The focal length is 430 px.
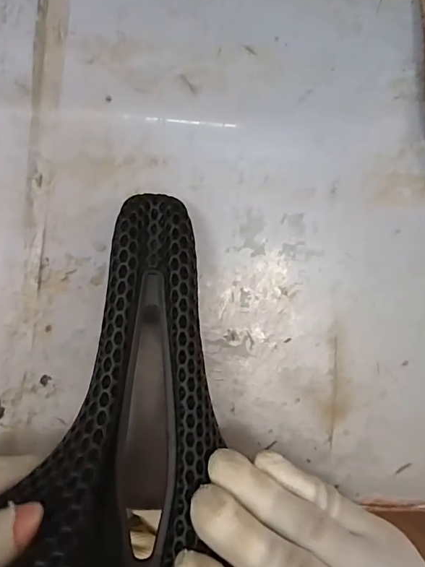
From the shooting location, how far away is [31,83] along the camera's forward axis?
0.765 feet

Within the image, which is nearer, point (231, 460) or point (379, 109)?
point (231, 460)

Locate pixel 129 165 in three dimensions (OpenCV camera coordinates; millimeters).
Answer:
(-49, -69, 243)

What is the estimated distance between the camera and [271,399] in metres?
0.261

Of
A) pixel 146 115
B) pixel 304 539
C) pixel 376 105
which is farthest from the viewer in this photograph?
pixel 376 105

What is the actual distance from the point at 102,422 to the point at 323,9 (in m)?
0.268

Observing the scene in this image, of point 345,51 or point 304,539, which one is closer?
point 304,539

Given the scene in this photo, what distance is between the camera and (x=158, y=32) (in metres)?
0.244

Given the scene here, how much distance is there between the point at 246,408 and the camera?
25.9 cm

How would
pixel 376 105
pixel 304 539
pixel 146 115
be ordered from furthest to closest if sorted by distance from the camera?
pixel 376 105
pixel 146 115
pixel 304 539

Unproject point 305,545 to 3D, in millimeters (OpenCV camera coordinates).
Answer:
(41, 116, 196)

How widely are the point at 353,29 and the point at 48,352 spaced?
268mm

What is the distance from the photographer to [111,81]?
0.789 feet

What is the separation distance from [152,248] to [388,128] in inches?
6.61

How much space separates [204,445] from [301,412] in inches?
3.20

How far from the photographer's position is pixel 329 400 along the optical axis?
0.877ft

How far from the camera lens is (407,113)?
0.271 meters

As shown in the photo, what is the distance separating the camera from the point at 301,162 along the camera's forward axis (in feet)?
0.860

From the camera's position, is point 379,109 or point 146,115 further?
point 379,109

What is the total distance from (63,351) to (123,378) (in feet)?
0.189

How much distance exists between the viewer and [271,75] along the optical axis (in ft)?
0.843

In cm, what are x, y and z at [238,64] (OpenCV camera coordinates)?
(1.5, -13.1, 25.3)
